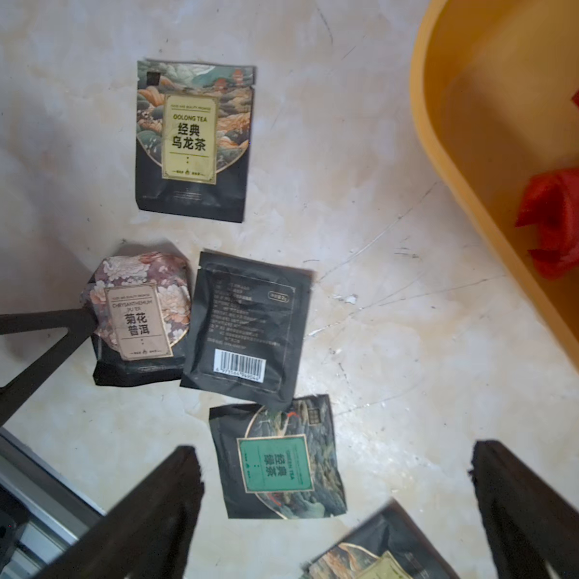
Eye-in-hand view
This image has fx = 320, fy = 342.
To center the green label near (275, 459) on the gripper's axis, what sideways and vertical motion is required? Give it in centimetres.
left 4.2, down 11.7
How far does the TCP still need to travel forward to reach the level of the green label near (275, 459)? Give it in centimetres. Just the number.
9.2
